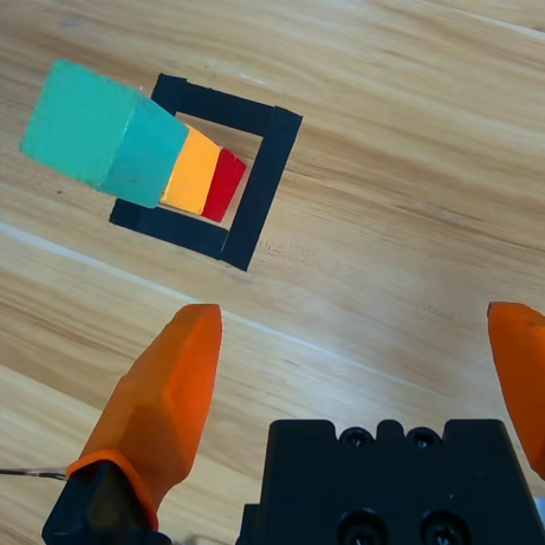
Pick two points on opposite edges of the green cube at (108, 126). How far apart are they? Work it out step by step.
Actual size ≈ 4.0 cm
Opposite edges: (84, 181), (126, 86)
Size in pixels = √((126 - 84)² + (181 - 86)²) = 104 px
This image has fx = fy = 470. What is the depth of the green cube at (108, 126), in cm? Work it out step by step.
Distance = focal length × actual size / size in pixels = 470 × 4.0 / 104 = 18.1 cm
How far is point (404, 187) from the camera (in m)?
0.275
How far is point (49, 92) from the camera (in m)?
0.178
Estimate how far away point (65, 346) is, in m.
0.308
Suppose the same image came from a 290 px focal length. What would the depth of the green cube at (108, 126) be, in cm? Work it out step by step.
Distance = focal length × actual size / size in pixels = 290 × 4.0 / 104 = 11.2 cm
